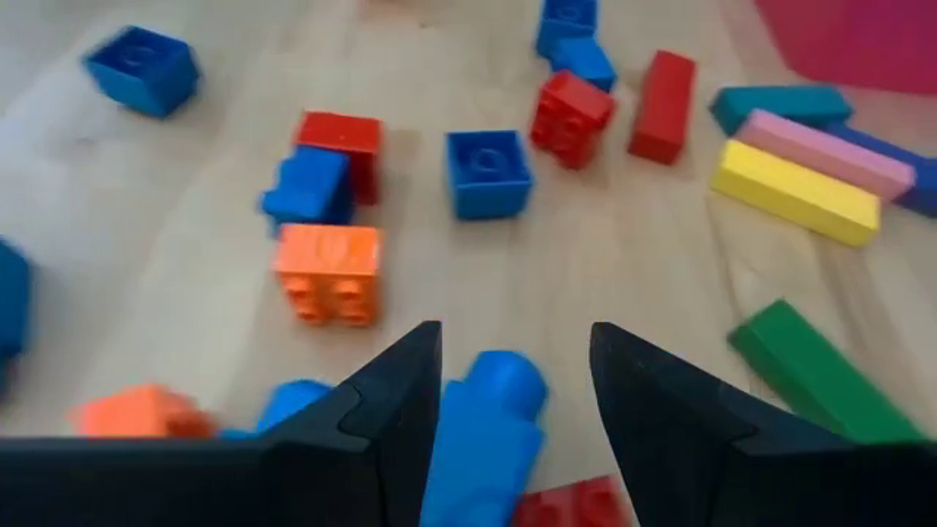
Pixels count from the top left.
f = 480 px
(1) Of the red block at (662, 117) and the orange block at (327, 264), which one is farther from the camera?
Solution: the red block
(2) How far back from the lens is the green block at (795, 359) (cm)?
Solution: 17.0 cm
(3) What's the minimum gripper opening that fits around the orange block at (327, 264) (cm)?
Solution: 3.1 cm
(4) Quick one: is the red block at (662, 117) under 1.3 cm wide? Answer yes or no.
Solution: no
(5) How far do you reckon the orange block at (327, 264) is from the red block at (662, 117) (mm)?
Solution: 180 mm
